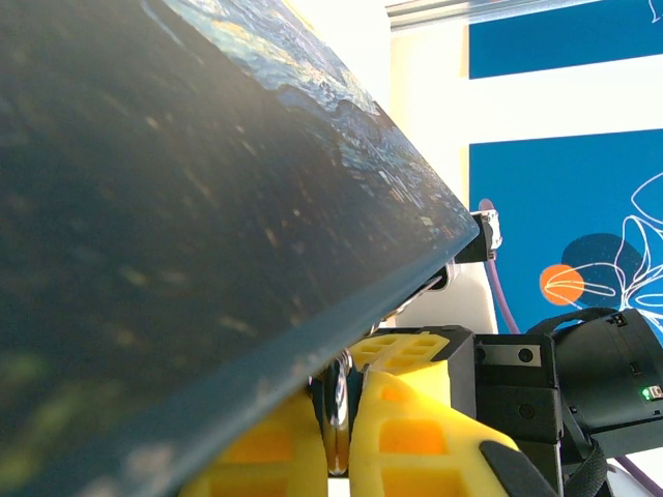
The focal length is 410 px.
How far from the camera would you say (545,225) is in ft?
2.056

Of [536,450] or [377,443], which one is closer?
[377,443]

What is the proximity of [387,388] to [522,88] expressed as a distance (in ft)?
2.313

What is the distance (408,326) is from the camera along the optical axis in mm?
209

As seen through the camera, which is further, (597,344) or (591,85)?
(591,85)

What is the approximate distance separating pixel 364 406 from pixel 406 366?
65mm

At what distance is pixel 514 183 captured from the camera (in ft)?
2.121

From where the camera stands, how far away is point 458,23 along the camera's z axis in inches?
26.99

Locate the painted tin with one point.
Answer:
[310, 62]

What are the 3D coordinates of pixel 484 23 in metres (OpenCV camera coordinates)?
(0.257, -0.380, 0.682)

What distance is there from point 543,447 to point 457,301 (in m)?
0.069

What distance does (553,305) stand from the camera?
24.16 inches

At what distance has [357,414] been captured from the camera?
0.240ft

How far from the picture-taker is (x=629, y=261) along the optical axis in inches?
23.07

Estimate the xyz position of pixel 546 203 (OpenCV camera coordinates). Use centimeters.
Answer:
(33.3, -6.9, 62.9)

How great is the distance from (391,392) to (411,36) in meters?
0.770

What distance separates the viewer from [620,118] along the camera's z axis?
606mm

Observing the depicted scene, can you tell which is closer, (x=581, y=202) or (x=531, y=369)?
(x=531, y=369)
